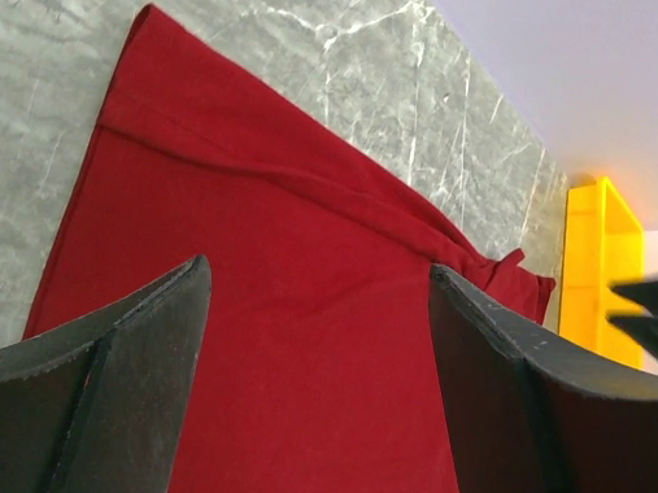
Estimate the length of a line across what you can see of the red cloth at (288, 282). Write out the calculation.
True size ≈ 27.0 cm
Opposite edges: (180, 442), (371, 161)
Size in pixels = √((371 − 180)² + (442 − 161)²) = 340 px
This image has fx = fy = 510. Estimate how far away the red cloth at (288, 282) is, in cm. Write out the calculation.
Distance = focal length × true size / size in pixels = 510 × 27.0 / 340 = 40.5 cm
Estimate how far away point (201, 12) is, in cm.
35.0
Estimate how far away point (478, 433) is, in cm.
9.7
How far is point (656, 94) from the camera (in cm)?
63.5
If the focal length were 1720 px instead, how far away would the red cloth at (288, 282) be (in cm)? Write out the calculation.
Distance = focal length × true size / size in pixels = 1720 × 27.0 / 340 = 136.6 cm
